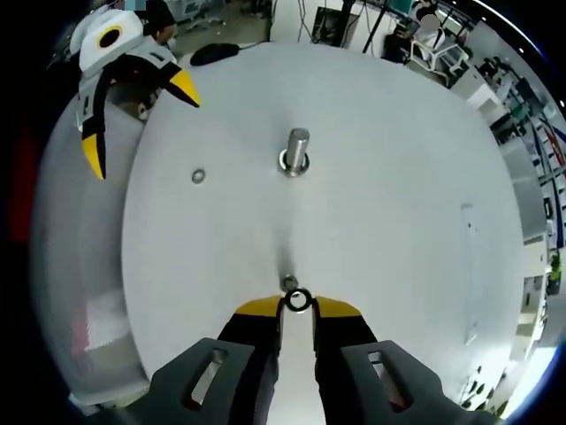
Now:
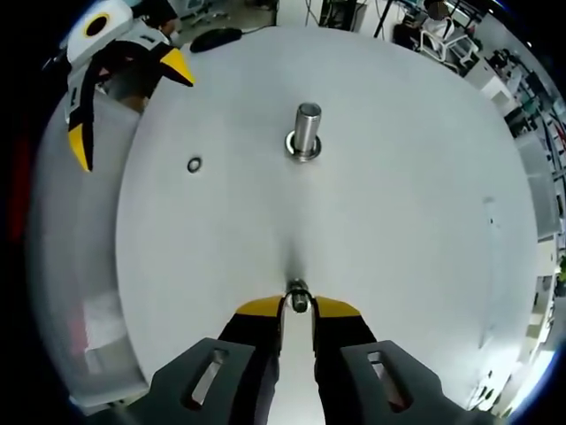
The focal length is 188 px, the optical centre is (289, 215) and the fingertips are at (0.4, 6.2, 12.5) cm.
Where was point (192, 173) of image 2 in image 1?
[196, 184]
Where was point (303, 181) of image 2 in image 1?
[295, 193]
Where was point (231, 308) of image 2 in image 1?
[230, 308]
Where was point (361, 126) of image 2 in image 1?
[346, 142]
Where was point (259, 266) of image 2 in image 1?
[256, 269]
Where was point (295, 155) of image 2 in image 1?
[287, 170]
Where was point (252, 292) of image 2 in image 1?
[250, 293]
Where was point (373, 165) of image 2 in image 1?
[357, 177]
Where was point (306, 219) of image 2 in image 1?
[297, 226]
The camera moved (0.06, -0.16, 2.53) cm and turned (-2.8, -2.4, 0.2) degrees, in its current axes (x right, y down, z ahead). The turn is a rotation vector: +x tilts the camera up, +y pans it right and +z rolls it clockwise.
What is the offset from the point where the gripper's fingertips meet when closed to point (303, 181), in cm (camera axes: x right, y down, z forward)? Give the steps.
In image 1: (295, 193)
Lens distortion: small
Corrected for the turn = (295, 193) rotated by (2.8, 2.4, -0.2) degrees = (303, 184)
Disparity in y = 184 − 181 = 3 px, too small to triangulate
Estimated depth ≈ 18.5 cm
Right of the camera = (x − centre x) × depth ÷ focal length = (303 − 289) × 18.5 ÷ 188 = 1.4 cm
Down from the camera = (y − centre y) × depth ÷ focal length = (181 − 215) × 18.5 ÷ 188 = -3.3 cm
Offset = (right, down, depth) − fingertips = (1.4, -3.3, 18.5) − (0.4, 6.2, 12.5) = (1.0, -9.5, 6.0) cm
Between the fingers? no
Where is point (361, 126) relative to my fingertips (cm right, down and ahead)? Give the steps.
In image 1: (346, 142)
Lens distortion: too large to triangulate
Estimated depth ≈ 20.4 cm
Right of the camera ≈ 9.0 cm
Down from the camera ≈ -11.2 cm
Offset = (right, down, depth) − fingertips = (9.0, -11.2, 20.4) − (0.4, 6.2, 12.5) = (8.6, -17.4, 7.9) cm
Between the fingers? no
